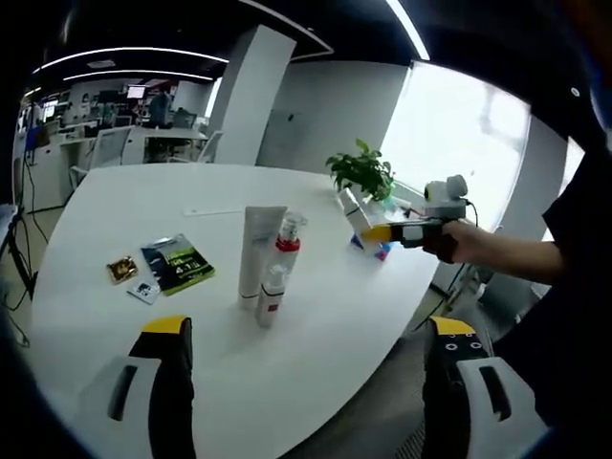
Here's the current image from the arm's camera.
Q1. How far off is the spot at pixel x=319, y=358 from the tube near x=258, y=253?
A1. about 7.5 inches

Q2. In this picture, how far from the camera is the spot at pixel x=432, y=195?
A2. about 11.2 inches

Q3. For the tube near x=258, y=253 and the spot at pixel x=219, y=92, whose distance to the camera is larger?
A3. the spot at pixel x=219, y=92

Q4. Depth of the spot at pixel x=319, y=358 from the viewer?
A4. about 10.7 inches

Q5. Who's closer to the camera, the spot at pixel x=306, y=282 or the spot at pixel x=255, y=329?
A5. the spot at pixel x=255, y=329

Q6. Check if the spot at pixel x=408, y=184 is closer to camera than the spot at pixel x=439, y=163. Reply YES or NO.
A6. NO

